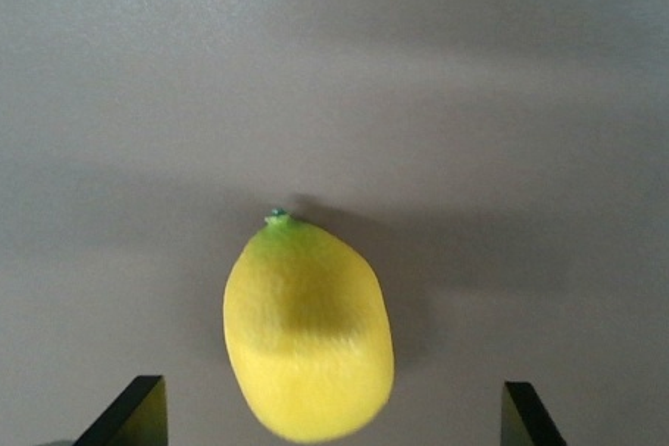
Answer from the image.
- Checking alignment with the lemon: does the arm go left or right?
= left
